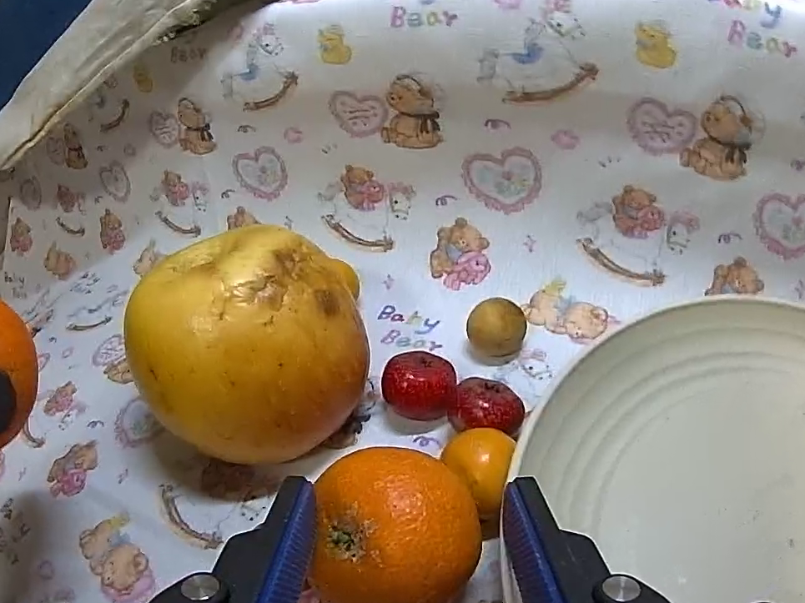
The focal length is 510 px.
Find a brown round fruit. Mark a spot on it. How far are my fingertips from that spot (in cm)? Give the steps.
Where the fingertips would meet: at (413, 498), depth ~ 12.9 cm
Brown round fruit: at (496, 324), depth ~ 20.0 cm
Ahead = object depth - fingertip depth = 20.0 - 12.9 = 7.1 cm
Right of the fingertips ~ 3.3 cm
Down from the fingertips ~ -4.9 cm
Straight-line distance = sqrt(ahead**2 + right**2 + down**2) = sqrt(7.1**2 + 3.3**2 + (-4.9)**2) = 9.2 cm
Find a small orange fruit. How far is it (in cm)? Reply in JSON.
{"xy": [480, 462], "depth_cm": 14.8}
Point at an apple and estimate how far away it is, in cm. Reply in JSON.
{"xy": [246, 349], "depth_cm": 14.6}
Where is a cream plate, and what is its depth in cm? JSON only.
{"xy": [767, 530], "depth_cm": 12.9}
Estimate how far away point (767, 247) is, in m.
0.181
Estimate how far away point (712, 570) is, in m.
0.125
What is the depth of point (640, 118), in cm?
17.1
